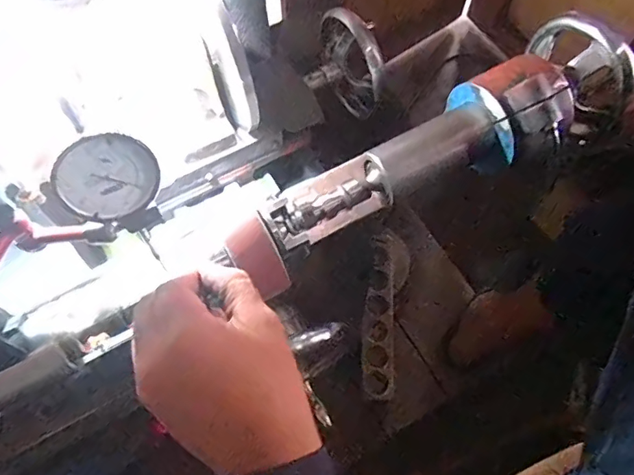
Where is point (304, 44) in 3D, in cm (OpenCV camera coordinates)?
(-2.5, -36.3, 90.6)

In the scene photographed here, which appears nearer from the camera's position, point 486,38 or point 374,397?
point 374,397

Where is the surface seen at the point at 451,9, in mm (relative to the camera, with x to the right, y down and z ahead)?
(425, -723, 1531)

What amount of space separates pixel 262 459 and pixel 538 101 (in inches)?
11.86

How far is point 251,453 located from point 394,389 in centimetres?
67.4

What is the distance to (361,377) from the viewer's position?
2.899ft

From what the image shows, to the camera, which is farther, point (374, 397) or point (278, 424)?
point (374, 397)

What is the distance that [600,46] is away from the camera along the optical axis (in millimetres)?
384

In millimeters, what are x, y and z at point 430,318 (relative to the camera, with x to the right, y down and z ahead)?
(214, 153, 914)

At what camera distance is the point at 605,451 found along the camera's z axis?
0.438 m

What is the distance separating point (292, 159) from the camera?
590mm

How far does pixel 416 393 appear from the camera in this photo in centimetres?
88.7

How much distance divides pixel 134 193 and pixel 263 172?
0.302 m

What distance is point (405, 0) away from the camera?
5.005ft

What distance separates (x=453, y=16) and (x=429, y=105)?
1.037 ft

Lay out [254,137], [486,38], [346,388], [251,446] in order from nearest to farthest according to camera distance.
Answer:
[251,446], [254,137], [346,388], [486,38]

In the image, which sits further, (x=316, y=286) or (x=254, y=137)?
(x=316, y=286)

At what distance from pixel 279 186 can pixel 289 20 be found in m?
0.436

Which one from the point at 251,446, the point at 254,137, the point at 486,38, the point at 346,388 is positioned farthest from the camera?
the point at 486,38

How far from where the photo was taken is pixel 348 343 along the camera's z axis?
2.915ft

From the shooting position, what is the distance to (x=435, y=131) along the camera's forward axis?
0.372 meters

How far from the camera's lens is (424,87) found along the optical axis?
1.491 meters

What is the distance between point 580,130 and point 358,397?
60.7 cm
